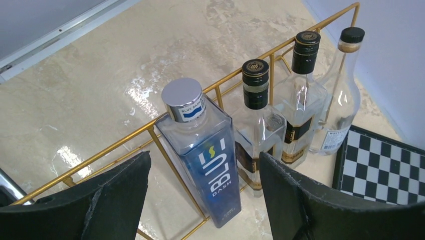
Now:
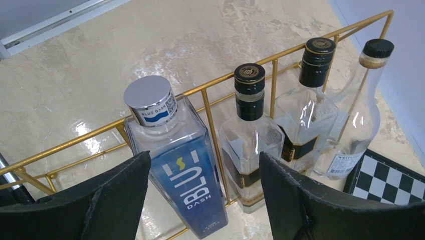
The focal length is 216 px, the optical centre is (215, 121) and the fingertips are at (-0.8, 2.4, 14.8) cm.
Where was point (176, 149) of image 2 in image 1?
[209, 138]
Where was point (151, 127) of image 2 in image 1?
[188, 122]
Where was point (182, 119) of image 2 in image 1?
[209, 113]
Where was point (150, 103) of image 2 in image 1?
[189, 100]
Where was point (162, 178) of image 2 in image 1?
[196, 167]
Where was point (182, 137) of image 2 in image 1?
[213, 128]
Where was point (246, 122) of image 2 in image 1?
[254, 111]
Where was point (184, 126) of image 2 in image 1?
[212, 118]
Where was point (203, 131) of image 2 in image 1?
[228, 121]
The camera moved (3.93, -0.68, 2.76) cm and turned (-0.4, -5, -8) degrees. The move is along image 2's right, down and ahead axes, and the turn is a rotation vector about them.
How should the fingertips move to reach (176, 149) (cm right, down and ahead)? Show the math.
Match in image 1: (209, 138)
Lens distortion: small
Corrected for the turn = (209, 138) rotated by (0.4, 5, 8) degrees = (226, 137)
Parallax in x = 226 - 176 = 50 px
Pixels from centre = 226 - 215 = 11 px
Depth = (focal length × move right - pixels from centre × move ahead) / parallax = (216 × 3.93 - 11 × 2.76) / 50 = (848.88 - 30.36) / 50 = 818.52 / 50 = 16.4 cm
Right of the camera = (x - centre x) × depth / focal length = (176 - 215) × 16.4 / 216 = -3.0 cm
Down from the camera = (y - centre y) × depth / focal length = (149 - 121) × 16.4 / 216 = 2.1 cm
Offset = (right, down, depth) - fingertips = (-3.0, 2.1, 16.4) - (-0.8, 2.4, 14.8) = (-2.2, -0.3, 1.6) cm
Between the fingers? maybe
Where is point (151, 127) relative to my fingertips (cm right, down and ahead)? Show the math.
Match in image 1: (188, 122)
Lens distortion: small
Corrected for the turn = (188, 122) rotated by (0.4, 5, 8) degrees = (207, 118)
Parallax in x = 207 - 151 = 56 px
Pixels from centre = 207 - 215 = -8 px
Depth = (focal length × move right - pixels from centre × move ahead) / parallax = (216 × 3.93 - (-8) × 2.76) / 56 = (848.88 - (-22.08)) / 56 = 870.96 / 56 = 15.6 cm
Right of the camera = (x - centre x) × depth / focal length = (151 - 215) × 15.6 / 216 = -4.6 cm
Down from the camera = (y - centre y) × depth / focal length = (127 - 121) × 15.6 / 216 = 0.4 cm
Offset = (right, down, depth) - fingertips = (-4.6, 0.4, 15.6) - (-0.8, 2.4, 14.8) = (-3.8, -2.0, 0.8) cm
Between the fingers? no
